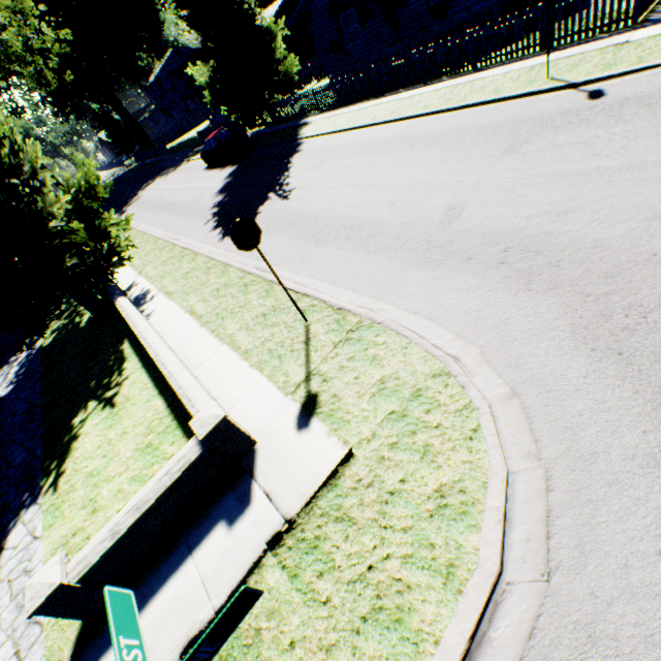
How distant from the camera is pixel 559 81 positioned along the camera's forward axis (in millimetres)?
9125

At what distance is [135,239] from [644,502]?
21.1 metres

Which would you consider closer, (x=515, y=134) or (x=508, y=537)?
(x=508, y=537)

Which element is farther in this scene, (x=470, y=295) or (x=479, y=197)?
(x=479, y=197)

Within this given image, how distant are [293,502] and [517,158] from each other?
8.44 meters

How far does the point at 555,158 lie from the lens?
6941mm

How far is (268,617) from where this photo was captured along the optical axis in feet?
11.4

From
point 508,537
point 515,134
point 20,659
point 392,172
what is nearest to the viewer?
point 508,537

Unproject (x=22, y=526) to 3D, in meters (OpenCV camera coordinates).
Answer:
(-5.80, 3.68, 6.22)

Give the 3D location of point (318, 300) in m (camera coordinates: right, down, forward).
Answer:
(-0.25, -0.64, 6.93)

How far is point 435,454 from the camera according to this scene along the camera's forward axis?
3852 millimetres

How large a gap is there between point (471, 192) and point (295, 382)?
18.9 feet

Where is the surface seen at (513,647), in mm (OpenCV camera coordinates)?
(1487, 2569, 2682)

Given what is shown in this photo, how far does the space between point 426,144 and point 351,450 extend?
9.91 meters

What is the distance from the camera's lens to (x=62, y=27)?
1331 inches

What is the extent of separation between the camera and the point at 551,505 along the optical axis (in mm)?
3172

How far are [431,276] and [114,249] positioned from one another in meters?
10.2

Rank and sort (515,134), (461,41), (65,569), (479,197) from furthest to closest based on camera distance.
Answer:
(461,41), (515,134), (479,197), (65,569)

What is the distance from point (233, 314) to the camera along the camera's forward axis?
801 cm

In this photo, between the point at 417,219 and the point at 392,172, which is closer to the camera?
the point at 417,219

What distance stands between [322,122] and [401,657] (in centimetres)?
2070

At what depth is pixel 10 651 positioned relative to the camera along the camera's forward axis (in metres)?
4.57

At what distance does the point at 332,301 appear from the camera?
6707mm
